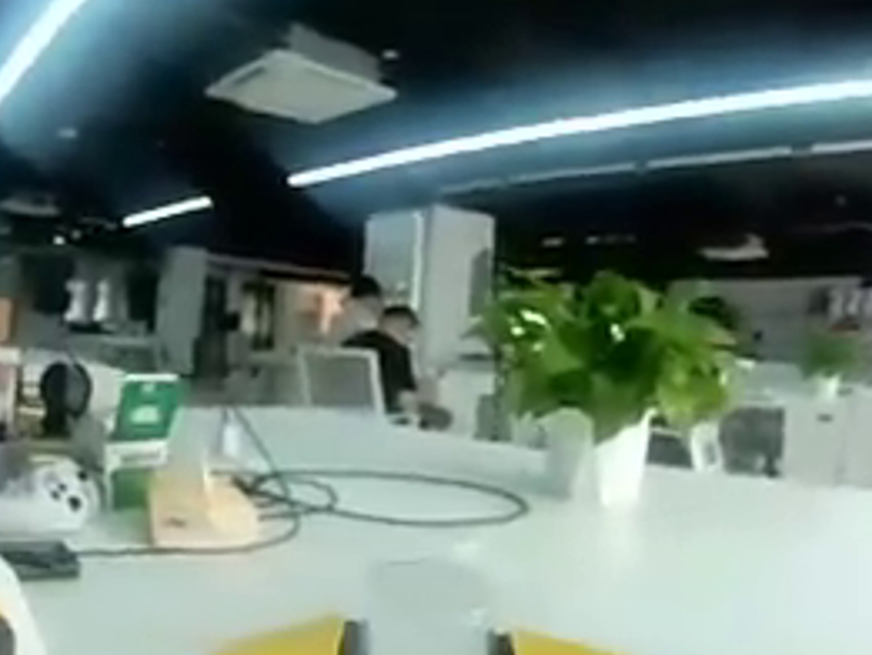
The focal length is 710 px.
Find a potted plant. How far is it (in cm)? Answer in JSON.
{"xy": [606, 355], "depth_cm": 87.5}
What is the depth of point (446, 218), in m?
5.742
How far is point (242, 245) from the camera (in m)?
5.671
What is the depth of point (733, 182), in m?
5.136
